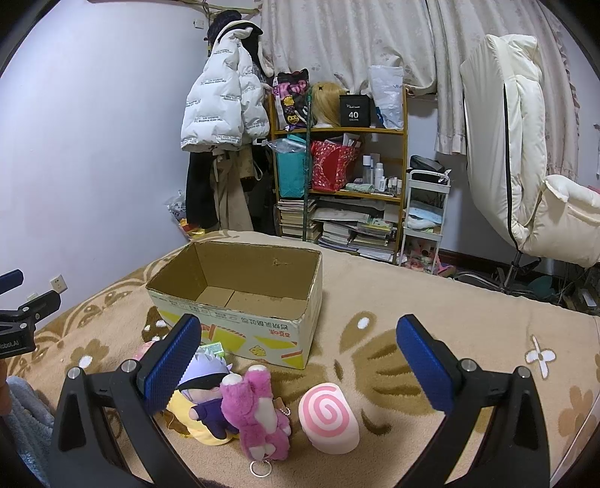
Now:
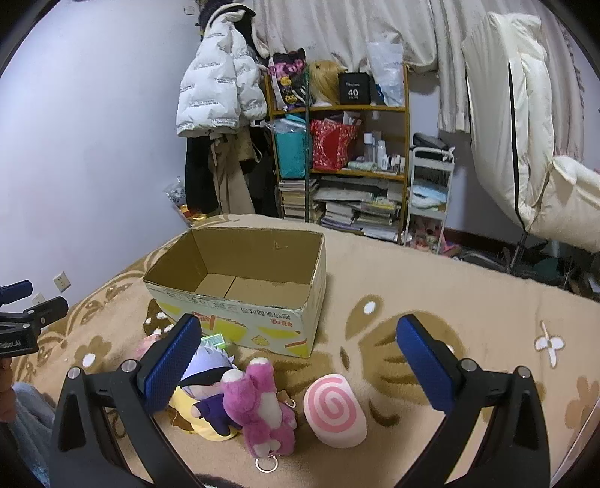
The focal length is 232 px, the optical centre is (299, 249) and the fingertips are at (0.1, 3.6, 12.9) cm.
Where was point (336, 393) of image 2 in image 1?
[330, 400]
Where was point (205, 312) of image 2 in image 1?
[206, 321]
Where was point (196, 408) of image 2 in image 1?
[194, 410]
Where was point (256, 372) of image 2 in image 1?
[254, 378]
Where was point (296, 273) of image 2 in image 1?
[294, 289]
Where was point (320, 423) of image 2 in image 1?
[314, 428]
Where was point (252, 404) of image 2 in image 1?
[250, 407]
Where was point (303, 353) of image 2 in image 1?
[299, 364]
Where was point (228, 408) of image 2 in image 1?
[225, 411]
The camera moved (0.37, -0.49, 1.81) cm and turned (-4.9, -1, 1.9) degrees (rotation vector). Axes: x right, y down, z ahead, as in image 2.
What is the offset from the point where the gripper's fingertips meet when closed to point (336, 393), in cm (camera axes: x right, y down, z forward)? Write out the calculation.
Same point in image 1: (330, 400)
Lens distortion: too large to triangulate
Depth ≈ 19.8 cm
Right of the camera ≈ 3.8 cm
Down from the camera ≈ 14.4 cm
From the fingertips = (right, down, depth) - fingertips = (3.8, 14.4, 19.8) - (0.1, 3.6, 12.9) = (3.7, 10.8, 6.9) cm
If I closed now, would that point be between the fingertips? no
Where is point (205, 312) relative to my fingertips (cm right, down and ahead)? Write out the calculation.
Same point in image 1: (206, 321)
Lens distortion: too large to triangulate
Depth ≈ 27.1 cm
Right of the camera ≈ -11.9 cm
Down from the camera ≈ 8.1 cm
From the fingertips = (right, down, depth) - fingertips = (-11.9, 8.1, 27.1) - (0.1, 3.6, 12.9) = (-12.0, 4.5, 14.2) cm
If I closed now, would that point be between the fingertips? no
